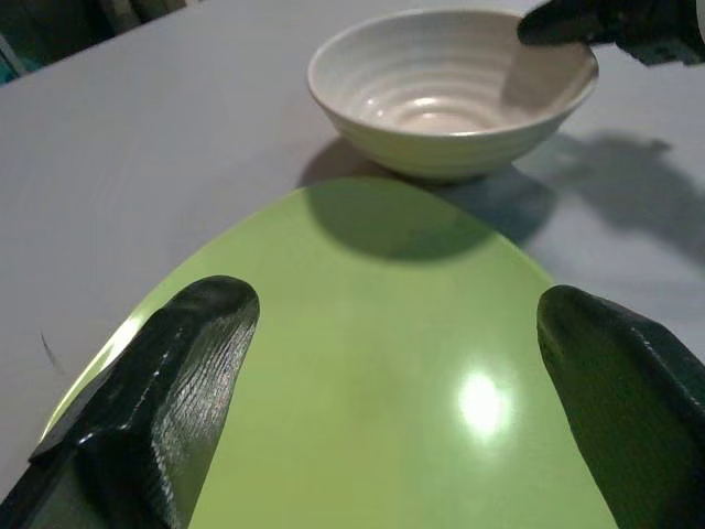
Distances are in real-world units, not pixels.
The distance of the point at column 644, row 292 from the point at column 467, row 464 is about 0.125 metres.
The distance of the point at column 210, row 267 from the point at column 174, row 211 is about 0.078 metres.
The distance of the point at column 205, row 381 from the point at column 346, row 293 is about 0.155 metres.
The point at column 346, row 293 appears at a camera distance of 0.228 metres.
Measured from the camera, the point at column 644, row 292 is 0.217 metres away.
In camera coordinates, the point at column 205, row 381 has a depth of 0.074 metres.
